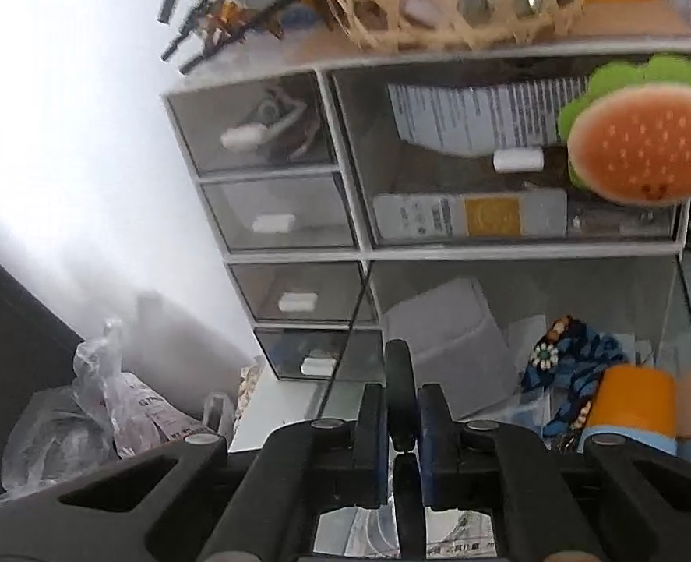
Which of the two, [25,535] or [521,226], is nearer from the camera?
[25,535]

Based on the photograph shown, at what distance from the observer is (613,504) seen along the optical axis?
70 millimetres

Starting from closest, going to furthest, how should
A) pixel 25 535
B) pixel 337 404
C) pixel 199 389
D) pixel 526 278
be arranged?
pixel 25 535 < pixel 526 278 < pixel 337 404 < pixel 199 389

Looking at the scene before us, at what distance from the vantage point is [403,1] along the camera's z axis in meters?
0.169

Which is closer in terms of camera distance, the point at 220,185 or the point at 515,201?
the point at 515,201

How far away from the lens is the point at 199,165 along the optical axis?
25.9 cm

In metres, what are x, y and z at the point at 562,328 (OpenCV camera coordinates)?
(0.101, 0.023, 0.258)

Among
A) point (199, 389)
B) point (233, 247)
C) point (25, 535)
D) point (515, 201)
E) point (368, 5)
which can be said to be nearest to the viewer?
point (25, 535)

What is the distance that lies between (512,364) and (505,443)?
0.533 feet

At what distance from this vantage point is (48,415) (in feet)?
1.867

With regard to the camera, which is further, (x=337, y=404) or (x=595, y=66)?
(x=337, y=404)

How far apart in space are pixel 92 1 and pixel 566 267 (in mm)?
387

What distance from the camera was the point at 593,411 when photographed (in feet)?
0.712

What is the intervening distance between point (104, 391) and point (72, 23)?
328 millimetres

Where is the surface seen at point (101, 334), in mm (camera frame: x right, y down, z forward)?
(-297, 65, 657)

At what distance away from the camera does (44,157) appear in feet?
1.641

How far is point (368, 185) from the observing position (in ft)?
0.811

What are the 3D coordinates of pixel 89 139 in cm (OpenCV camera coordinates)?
(-23.1, -12.3, 47.2)

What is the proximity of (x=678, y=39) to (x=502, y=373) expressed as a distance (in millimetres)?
155

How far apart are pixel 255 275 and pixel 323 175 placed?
7.4 centimetres

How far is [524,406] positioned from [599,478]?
0.158m

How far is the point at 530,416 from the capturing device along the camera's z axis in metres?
0.226

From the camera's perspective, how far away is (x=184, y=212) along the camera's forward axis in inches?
19.50
